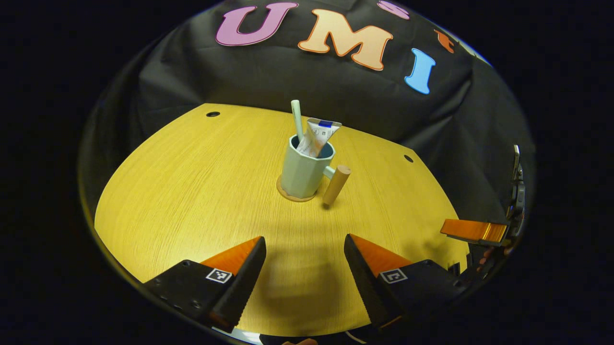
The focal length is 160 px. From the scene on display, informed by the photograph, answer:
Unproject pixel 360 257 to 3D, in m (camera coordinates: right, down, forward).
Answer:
(0.041, 0.071, 0.097)

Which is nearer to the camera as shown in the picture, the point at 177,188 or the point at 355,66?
the point at 177,188

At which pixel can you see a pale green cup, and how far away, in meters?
(302, 171), 0.214 meters

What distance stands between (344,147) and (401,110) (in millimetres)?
386

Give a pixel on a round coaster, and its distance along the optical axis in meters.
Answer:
[290, 197], 0.262 meters

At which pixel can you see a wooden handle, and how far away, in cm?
(336, 184), 20.5 cm

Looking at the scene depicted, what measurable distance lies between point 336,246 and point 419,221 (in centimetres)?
25.0

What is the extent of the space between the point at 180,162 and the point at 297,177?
0.842 feet

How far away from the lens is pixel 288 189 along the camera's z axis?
254mm

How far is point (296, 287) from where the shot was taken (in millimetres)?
148

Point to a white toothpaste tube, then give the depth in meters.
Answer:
[317,137], 0.168 meters

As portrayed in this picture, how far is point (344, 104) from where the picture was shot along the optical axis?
54.1cm

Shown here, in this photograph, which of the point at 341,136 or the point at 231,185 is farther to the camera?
the point at 341,136

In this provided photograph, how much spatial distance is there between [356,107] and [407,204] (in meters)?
0.46

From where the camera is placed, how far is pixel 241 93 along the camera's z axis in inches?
18.82

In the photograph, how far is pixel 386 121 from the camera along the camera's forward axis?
0.58m

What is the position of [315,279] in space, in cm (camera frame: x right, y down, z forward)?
(1.3, 15.9, 16.3)

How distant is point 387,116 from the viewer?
562 mm

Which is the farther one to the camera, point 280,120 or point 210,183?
point 280,120

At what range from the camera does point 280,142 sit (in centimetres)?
40.3

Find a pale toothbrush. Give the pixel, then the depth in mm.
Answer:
[297,119], 207 mm

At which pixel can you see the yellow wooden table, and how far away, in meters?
[202,191], 0.217 meters

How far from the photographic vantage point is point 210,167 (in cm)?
26.3
